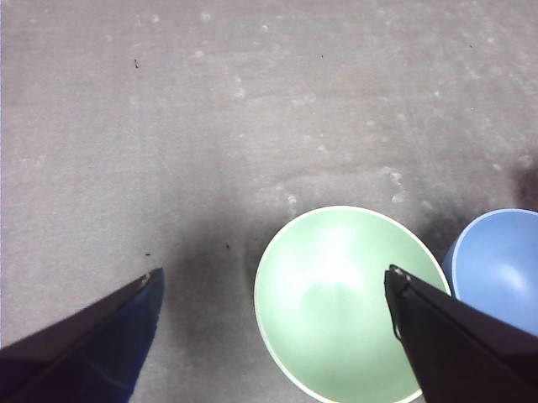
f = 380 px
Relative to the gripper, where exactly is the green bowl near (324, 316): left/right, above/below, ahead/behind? Right: 4.3 centimetres / down: 14.5 centimetres / forward: 17.0 centimetres
